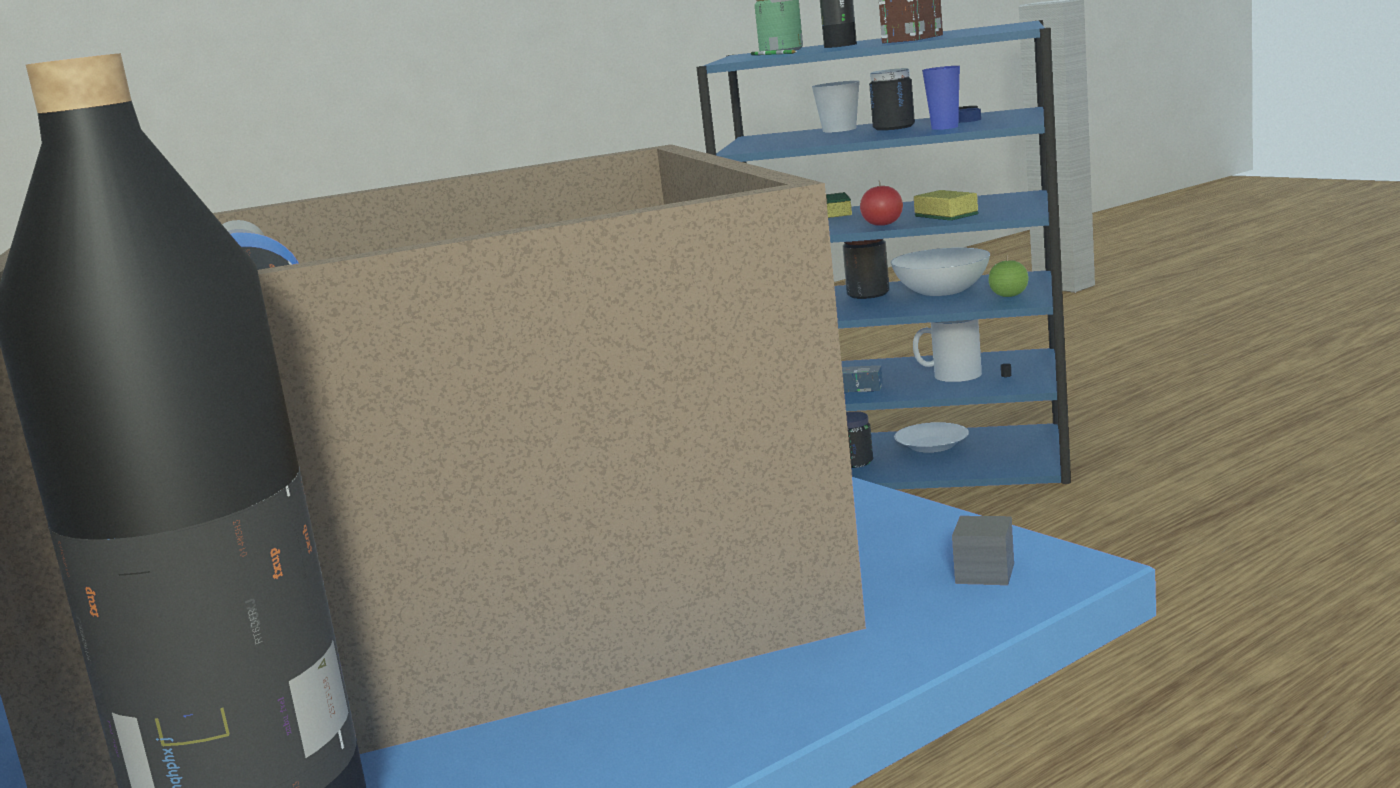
Input: How far away does the cube at 983,550 sit from the point where this was shot in centimetres?
Output: 70.3 centimetres
Input: Let me check the distance from pixel 703,542 to the bottle at 166,460. (Unit: centimetres)
Output: 25.9 centimetres
Input: how far is pixel 571,591 from the cube at 983,550 in real life
(Unit: centimetres)
Output: 21.7 centimetres
Input: Is it pixel 764,370 or the bottle at 166,460 that's closer to the camera?
Output: the bottle at 166,460
